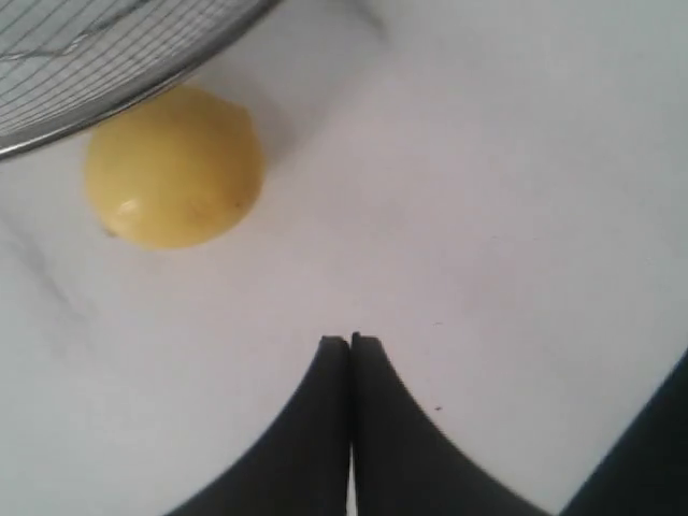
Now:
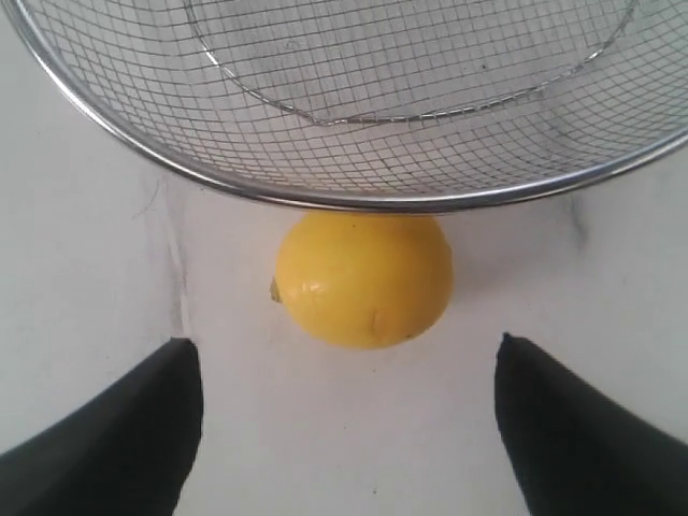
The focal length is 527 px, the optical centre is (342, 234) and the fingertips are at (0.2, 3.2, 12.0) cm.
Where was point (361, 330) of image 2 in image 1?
[192, 221]
